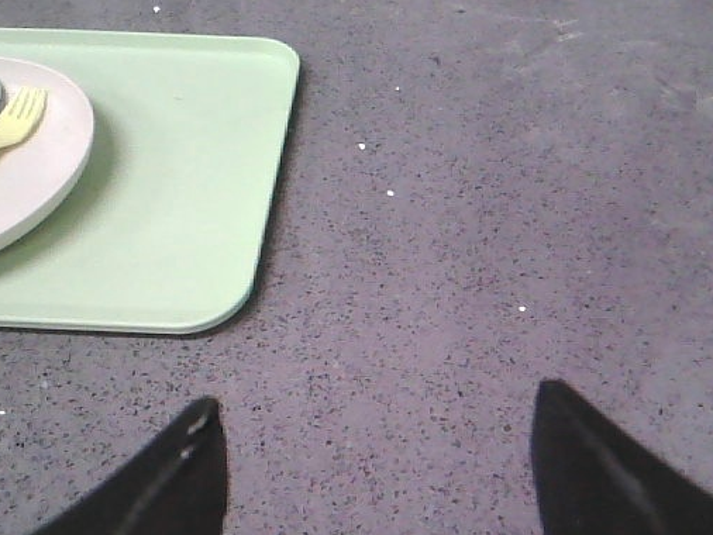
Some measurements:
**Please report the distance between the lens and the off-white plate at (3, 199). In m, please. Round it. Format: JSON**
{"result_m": 0.42}

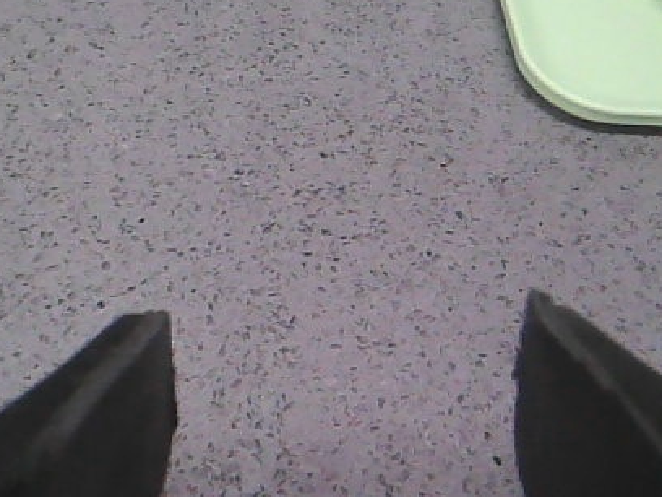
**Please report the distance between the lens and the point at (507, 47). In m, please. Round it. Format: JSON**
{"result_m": 0.33}

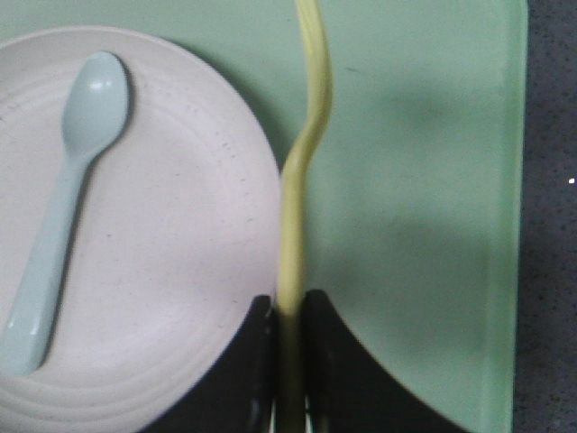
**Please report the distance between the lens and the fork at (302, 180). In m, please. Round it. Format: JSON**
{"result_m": 0.12}

